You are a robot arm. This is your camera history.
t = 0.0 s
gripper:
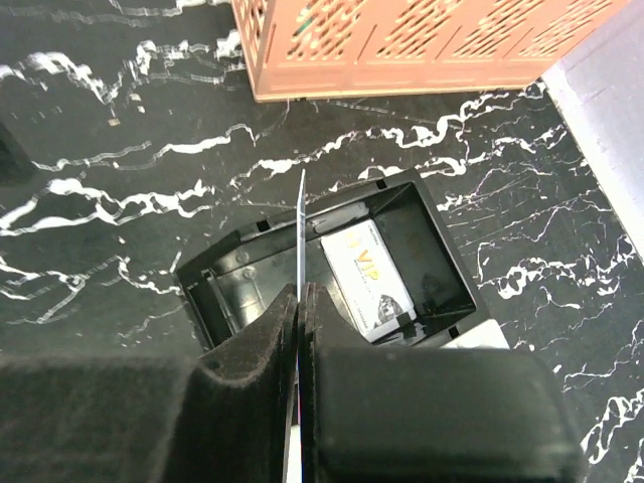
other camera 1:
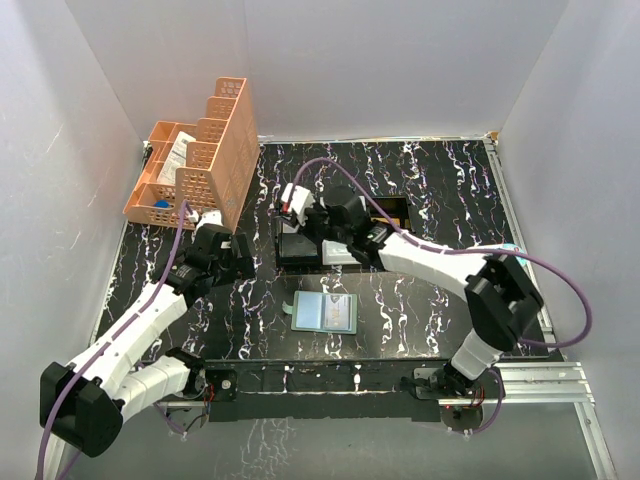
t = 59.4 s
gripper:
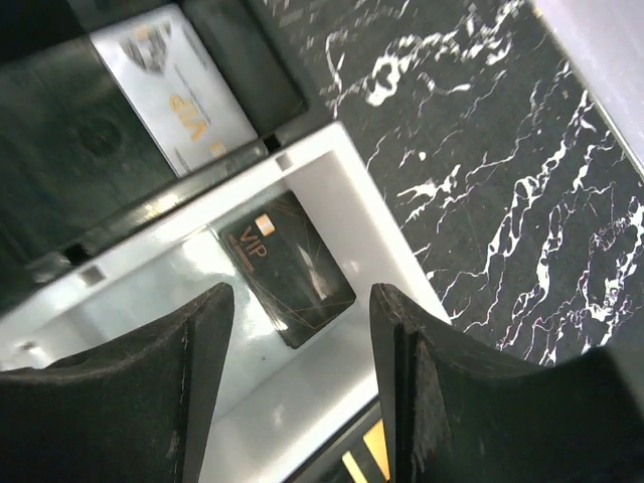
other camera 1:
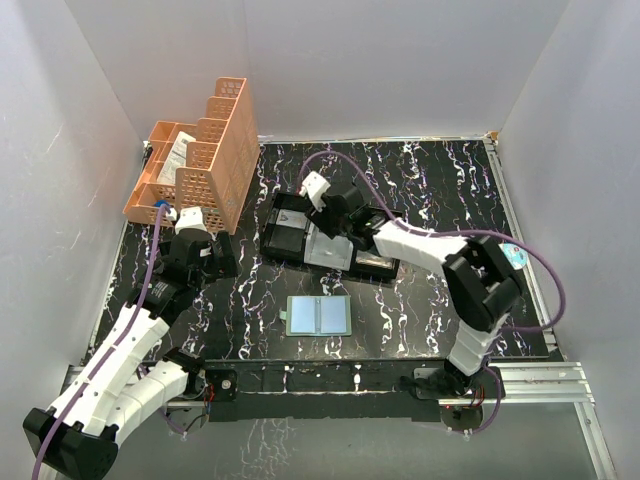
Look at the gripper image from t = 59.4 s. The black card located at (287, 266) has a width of 5.5 cm.
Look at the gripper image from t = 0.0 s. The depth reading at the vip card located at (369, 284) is 33.3 cm.
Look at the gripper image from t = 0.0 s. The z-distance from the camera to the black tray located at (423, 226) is 29.3 cm.
